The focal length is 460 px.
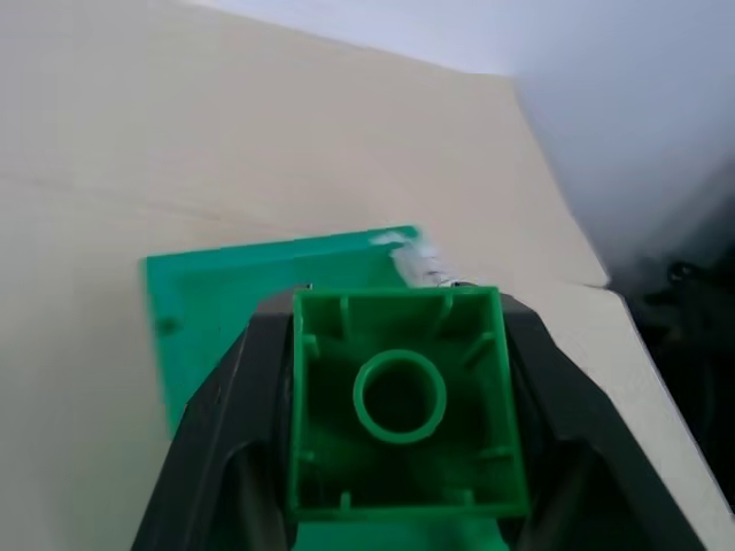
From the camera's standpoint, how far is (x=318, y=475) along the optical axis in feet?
0.213

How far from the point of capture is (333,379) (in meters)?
0.072

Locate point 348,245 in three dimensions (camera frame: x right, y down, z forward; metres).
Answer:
(-0.005, -0.013, 0.203)

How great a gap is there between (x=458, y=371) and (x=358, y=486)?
2.3 cm

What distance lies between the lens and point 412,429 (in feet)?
0.232

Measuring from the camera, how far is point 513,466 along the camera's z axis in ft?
0.198

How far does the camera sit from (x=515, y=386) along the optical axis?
6.4 centimetres

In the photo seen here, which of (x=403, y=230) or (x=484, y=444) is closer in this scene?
(x=484, y=444)

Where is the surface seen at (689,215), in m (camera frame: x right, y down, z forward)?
(0.623, -0.109, 0.846)

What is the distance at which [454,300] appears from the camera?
6.9 centimetres

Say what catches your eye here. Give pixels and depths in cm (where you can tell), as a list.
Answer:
- green block (403,395): 7.3 cm
- bin (217,311)

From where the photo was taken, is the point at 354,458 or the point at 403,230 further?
the point at 403,230

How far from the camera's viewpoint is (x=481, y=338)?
0.067m

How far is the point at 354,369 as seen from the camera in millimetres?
73

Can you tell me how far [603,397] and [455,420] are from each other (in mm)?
21

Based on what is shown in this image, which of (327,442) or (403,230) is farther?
(403,230)

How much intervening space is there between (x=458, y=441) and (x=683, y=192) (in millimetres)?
963
